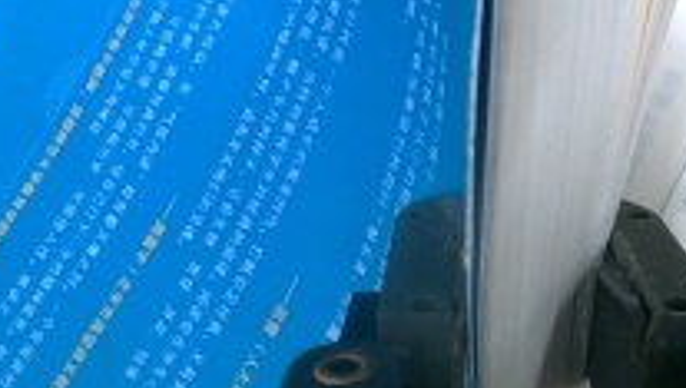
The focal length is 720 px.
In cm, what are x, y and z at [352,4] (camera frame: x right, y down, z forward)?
(0.3, -5.1, 19.7)

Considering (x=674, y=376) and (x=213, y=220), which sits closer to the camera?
(x=674, y=376)

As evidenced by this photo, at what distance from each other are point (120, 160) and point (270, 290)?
0.059 meters

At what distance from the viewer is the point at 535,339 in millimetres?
89

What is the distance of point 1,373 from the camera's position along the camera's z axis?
215 millimetres

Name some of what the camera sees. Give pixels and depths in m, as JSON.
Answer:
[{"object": "lifted blue back cover", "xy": [134, 144], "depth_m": 0.218}]

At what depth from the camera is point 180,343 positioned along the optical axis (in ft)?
0.673

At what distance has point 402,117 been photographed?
19.1cm

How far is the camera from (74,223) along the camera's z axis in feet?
0.718

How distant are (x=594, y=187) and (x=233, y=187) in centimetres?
13.2

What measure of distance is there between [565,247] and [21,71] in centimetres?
19.3

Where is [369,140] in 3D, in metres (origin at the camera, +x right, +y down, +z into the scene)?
(0.008, -0.014, 0.195)

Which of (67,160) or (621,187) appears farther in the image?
(67,160)

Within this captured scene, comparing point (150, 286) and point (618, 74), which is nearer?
point (618, 74)

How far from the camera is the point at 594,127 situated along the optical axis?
8.9cm

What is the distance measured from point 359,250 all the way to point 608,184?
0.105 m

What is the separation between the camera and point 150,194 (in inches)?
8.44

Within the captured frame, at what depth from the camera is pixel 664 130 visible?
0.116 meters
